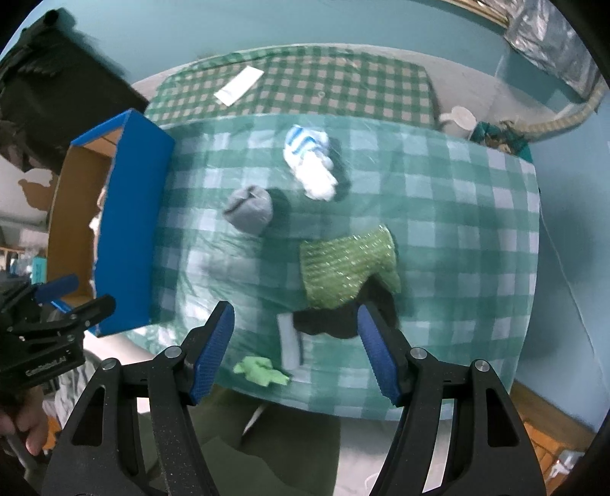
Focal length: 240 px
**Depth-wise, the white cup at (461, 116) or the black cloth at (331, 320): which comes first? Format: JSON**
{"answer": "black cloth"}

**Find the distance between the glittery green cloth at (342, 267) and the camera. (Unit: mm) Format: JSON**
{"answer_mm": 252}

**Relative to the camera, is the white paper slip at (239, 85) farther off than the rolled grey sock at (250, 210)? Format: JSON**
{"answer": true}

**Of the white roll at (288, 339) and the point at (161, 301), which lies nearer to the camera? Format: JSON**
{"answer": "white roll at (288, 339)"}

